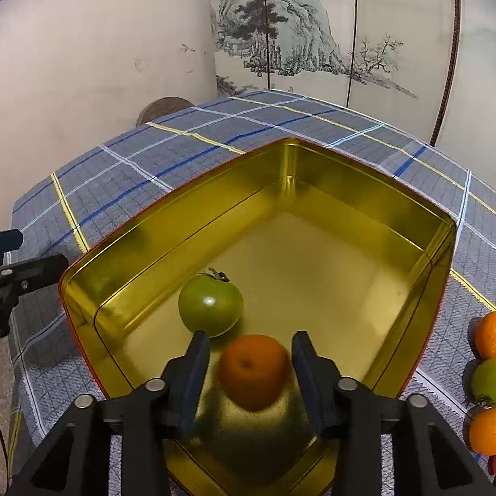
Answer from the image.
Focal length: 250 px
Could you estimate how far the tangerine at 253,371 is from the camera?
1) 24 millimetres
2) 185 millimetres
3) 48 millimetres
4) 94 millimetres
4) 94 millimetres
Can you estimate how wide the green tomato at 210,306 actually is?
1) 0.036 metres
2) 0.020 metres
1) 0.036 metres
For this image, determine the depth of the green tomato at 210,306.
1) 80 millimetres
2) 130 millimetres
2) 130 millimetres
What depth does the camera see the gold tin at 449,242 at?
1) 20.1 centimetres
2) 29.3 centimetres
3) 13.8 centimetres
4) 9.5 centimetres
3) 13.8 centimetres
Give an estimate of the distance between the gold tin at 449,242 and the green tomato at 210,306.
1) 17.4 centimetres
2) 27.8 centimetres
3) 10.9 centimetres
1) 17.4 centimetres
